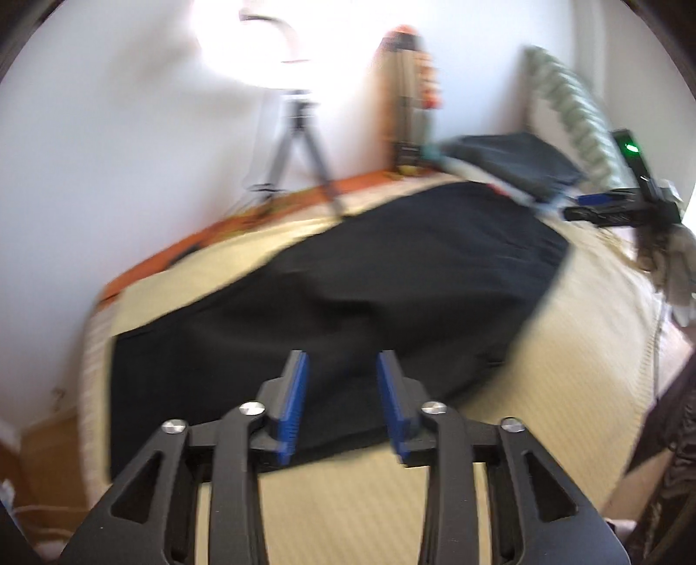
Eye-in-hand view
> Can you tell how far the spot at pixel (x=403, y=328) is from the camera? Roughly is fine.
I'd say 24 centimetres.
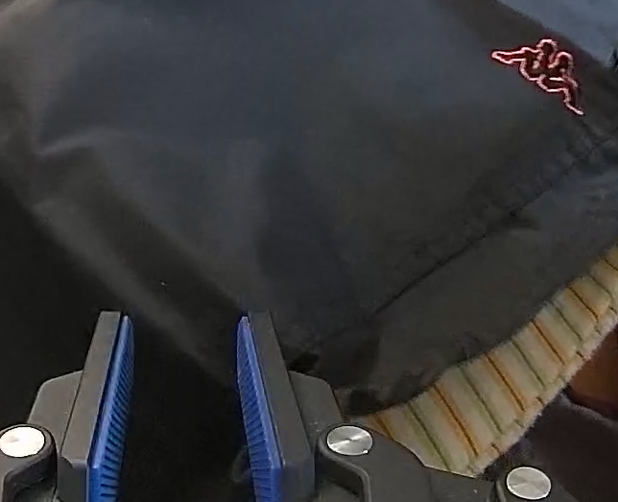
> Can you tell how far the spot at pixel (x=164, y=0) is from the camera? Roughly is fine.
I'd say 18 centimetres.
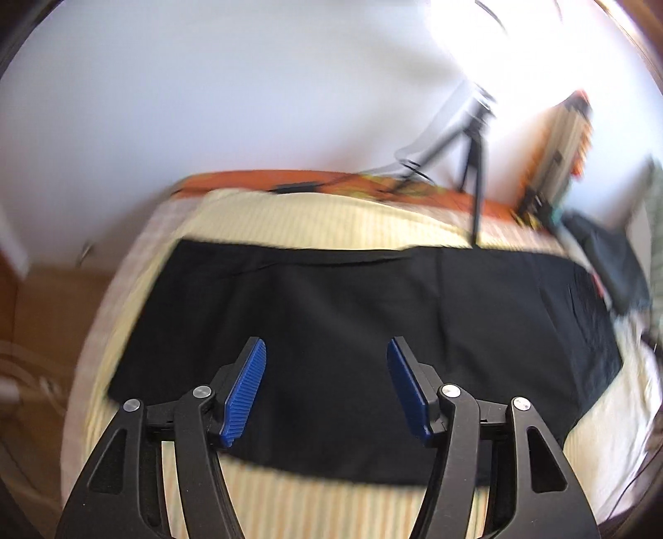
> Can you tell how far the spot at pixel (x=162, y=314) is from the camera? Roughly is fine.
I'd say 19 centimetres.
